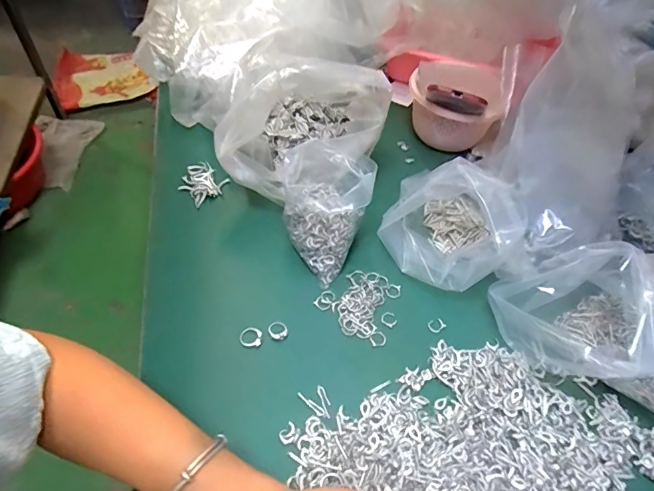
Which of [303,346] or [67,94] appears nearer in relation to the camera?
[303,346]

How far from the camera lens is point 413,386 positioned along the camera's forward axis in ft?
1.476

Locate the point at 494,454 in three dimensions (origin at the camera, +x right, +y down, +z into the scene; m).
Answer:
(0.155, 0.192, 0.411)

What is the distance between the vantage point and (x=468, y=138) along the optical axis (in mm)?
672

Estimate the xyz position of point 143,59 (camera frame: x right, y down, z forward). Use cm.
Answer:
(-28.9, -29.4, 70.4)

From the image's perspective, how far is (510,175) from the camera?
1.861 feet

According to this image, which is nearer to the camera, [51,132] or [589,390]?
[589,390]

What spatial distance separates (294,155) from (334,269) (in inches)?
5.51

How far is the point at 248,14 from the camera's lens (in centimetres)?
65.8

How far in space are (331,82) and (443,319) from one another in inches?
11.89

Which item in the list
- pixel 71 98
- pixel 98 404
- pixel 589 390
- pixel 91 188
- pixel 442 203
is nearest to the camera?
pixel 98 404

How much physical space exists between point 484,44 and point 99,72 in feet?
5.136

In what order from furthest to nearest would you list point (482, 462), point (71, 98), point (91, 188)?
point (71, 98) → point (91, 188) → point (482, 462)

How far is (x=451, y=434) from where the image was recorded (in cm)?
42.0

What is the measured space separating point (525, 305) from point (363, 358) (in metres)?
0.194

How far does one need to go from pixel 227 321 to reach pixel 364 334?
14.8 cm

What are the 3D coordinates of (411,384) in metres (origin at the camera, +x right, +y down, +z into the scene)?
(0.086, 0.141, 0.451)

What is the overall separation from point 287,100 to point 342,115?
0.303ft

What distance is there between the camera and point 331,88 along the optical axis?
536mm

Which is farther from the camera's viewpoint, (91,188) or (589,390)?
(91,188)

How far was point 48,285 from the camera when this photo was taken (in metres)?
1.252

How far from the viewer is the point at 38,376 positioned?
0.968 feet

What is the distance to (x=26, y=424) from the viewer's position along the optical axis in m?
0.279
